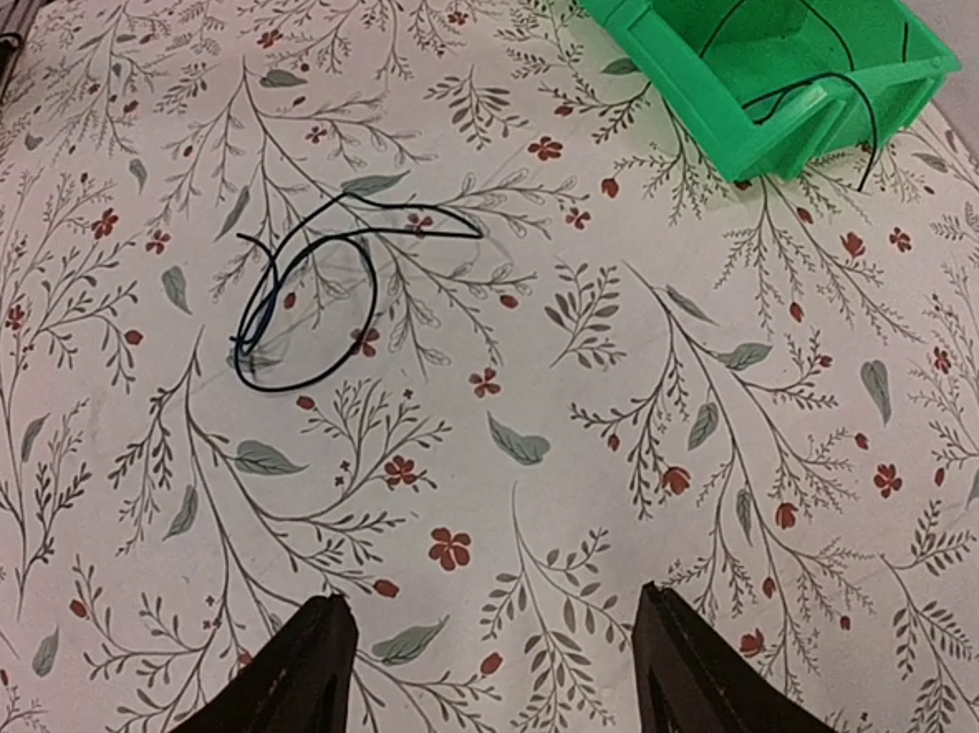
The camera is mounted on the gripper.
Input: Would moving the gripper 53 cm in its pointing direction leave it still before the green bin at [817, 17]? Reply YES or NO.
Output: NO.
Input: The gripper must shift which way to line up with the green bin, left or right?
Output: Right.
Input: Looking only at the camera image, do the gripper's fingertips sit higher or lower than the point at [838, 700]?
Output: Higher.
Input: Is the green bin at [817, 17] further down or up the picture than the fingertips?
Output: Up.
